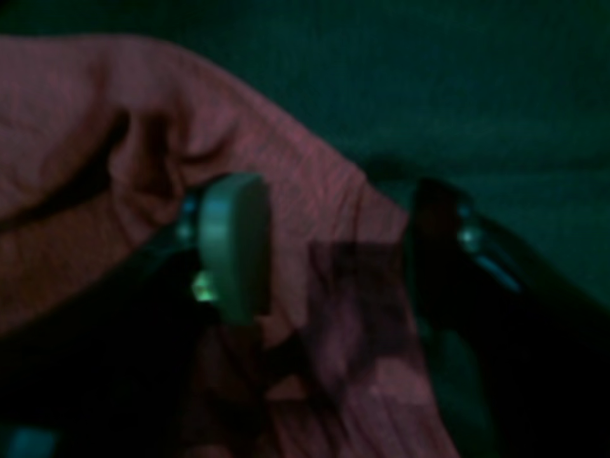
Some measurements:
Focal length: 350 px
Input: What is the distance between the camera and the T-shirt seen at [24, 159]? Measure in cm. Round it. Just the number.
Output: 11
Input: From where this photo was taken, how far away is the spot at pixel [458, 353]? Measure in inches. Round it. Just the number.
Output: 4
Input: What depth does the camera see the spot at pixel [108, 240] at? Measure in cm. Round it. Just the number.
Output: 11
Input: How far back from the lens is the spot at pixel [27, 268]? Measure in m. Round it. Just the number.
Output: 0.11
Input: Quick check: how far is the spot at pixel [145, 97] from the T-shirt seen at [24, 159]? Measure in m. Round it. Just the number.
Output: 0.04
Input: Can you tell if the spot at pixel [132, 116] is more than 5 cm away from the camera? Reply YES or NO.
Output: YES
